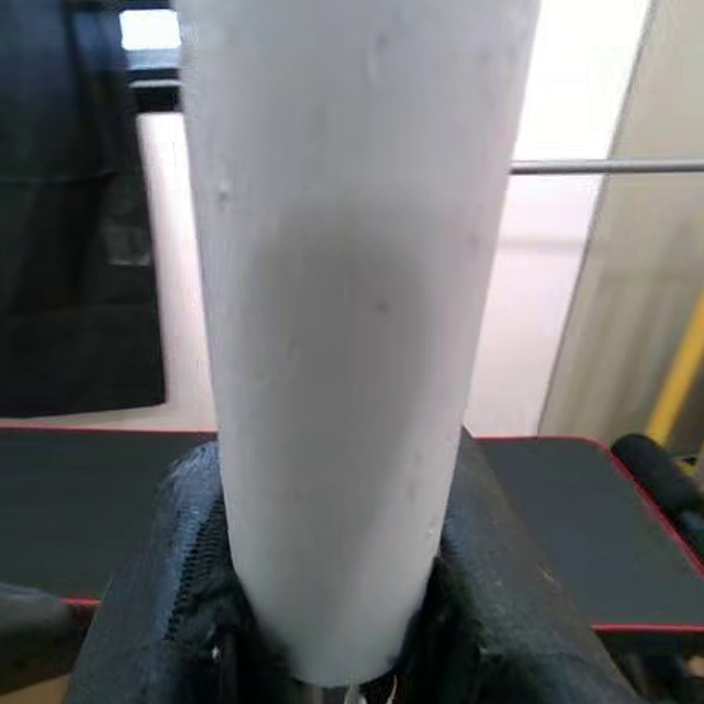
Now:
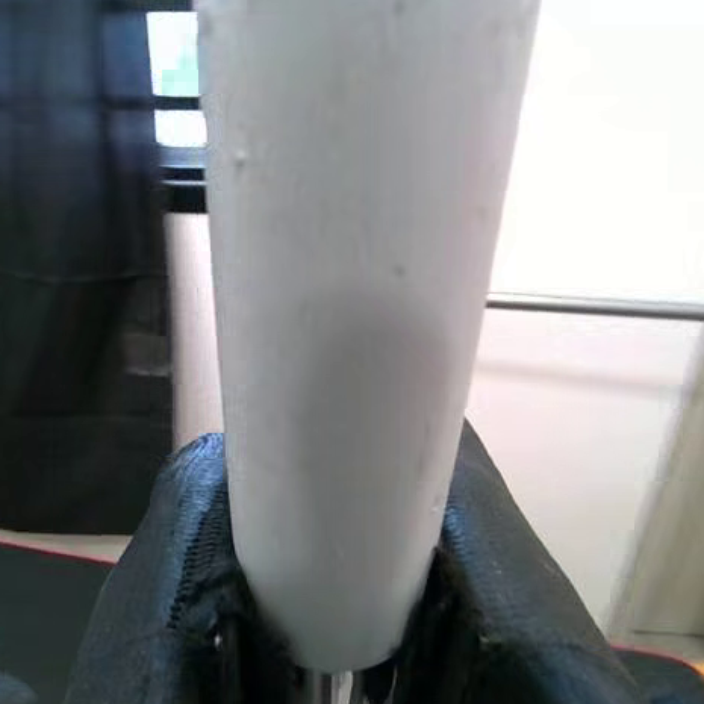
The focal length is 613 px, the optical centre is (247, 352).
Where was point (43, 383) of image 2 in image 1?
[30, 287]
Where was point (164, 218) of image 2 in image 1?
[134, 119]
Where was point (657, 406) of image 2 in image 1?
[568, 261]
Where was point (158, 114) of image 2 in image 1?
[122, 16]
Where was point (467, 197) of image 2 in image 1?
on the gripper
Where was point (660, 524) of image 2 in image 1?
[572, 363]
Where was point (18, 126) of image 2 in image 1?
out of view
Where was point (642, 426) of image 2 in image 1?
[556, 279]
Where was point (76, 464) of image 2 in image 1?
[68, 360]
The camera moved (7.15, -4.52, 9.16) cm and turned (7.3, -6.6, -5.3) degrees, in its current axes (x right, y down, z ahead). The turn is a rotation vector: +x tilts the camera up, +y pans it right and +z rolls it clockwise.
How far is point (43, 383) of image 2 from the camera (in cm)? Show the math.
Same point in image 1: (30, 287)
Lens distortion: small
With the camera's turn undone = (30, 287) rotated by (-7.3, 6.6, 5.3) degrees = (111, 350)
Shift in x = 111 - 43 = 68 px
Pixels from centre = 111 - 247 = -136 px
Depth = (focal length × move right - pixels from centre × move ahead) / shift = (613 × 7.15 - (-136) × 9.16) / 68 = (4382.95 - (-1245.76)) / 68 = 5628.71 / 68 = 82.8 cm
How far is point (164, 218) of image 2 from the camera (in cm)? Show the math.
Same point in image 1: (134, 119)
Lens distortion: small
With the camera's turn undone = (134, 119) rotated by (-7.3, 6.6, 5.3) degrees = (226, 201)
Shift in x = 226 - 164 = 62 px
Pixels from centre = 226 - 247 = -21 px
Depth = (focal length × move right - pixels from centre × move ahead) / shift = (613 × 7.15 - (-21) × 9.16) / 62 = (4382.95 - (-192.36)) / 62 = 4575.31 / 62 = 73.8 cm
